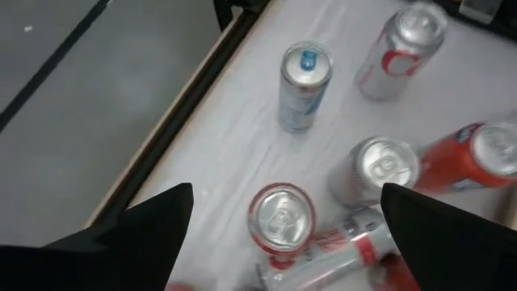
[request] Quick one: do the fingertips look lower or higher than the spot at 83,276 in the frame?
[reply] Higher.
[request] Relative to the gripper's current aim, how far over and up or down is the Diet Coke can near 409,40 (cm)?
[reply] Right: 14.9 centimetres / up: 7.0 centimetres.
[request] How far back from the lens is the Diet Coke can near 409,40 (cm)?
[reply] 27.8 centimetres.
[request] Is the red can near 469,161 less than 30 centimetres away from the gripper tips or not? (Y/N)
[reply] Y.
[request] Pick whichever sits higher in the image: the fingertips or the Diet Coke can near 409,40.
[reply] The Diet Coke can near 409,40.
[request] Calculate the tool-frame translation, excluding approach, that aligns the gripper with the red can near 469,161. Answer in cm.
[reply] Right: 18.7 centimetres / down: 4.0 centimetres.
